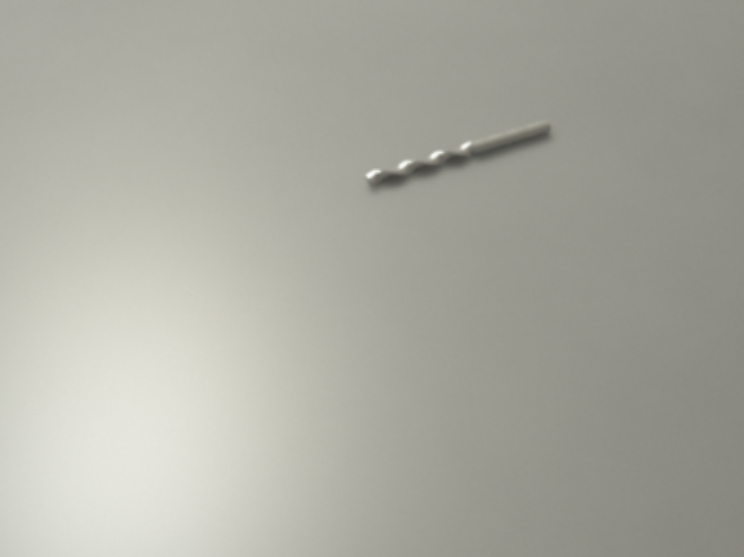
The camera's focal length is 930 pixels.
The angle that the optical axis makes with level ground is 47 deg.
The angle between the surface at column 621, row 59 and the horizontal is 0 deg.
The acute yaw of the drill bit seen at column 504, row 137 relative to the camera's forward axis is 63 deg.
